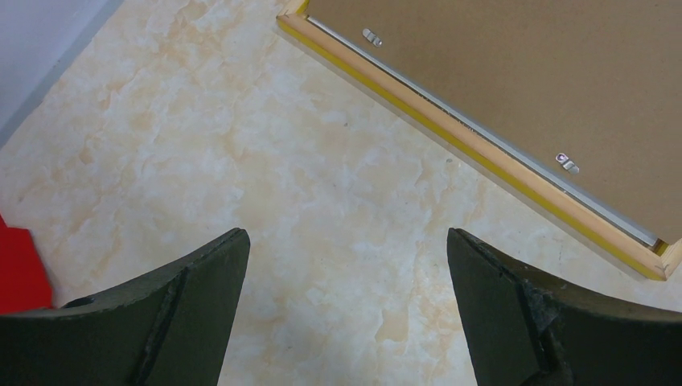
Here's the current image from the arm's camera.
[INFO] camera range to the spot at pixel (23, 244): 14.1 in.
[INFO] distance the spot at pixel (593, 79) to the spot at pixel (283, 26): 11.4 in.
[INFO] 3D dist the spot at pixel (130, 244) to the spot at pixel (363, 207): 9.6 in.
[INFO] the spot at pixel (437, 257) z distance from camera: 12.9 in.
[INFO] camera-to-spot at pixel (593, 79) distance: 10.2 in.
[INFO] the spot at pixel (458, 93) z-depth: 13.1 in.
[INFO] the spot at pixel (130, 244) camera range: 14.1 in.
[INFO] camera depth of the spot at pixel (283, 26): 14.4 in.
